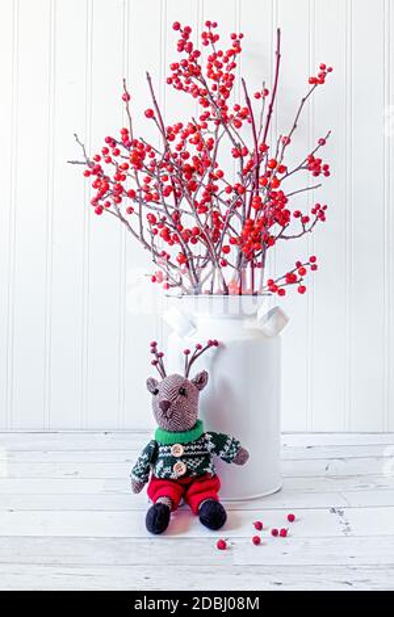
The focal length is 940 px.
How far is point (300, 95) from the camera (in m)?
1.16
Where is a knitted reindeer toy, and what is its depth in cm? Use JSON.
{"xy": [183, 449], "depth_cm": 89.7}
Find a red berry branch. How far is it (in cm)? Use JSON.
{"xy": [196, 181], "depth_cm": 98.5}
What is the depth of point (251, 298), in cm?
94.9
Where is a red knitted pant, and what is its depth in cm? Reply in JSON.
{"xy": [185, 490], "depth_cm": 89.6}
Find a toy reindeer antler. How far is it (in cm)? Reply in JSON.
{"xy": [197, 353], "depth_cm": 93.2}
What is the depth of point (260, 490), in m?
0.94
